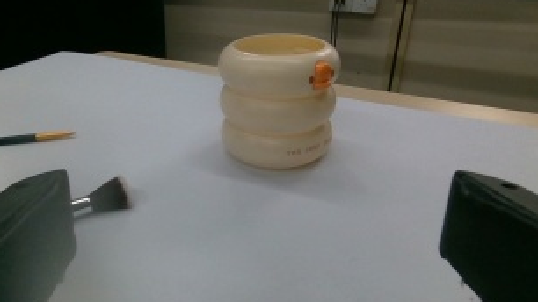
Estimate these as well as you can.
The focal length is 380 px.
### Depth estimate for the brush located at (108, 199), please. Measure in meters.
The camera is 0.288 meters from the brush located at (108, 199).

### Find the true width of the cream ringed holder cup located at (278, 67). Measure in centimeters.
It measures about 9.6 centimeters.

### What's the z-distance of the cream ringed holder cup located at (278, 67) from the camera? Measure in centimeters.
Roughly 28.7 centimeters from the viewpoint.

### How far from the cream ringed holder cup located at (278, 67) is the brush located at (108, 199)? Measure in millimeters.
About 162 millimeters.

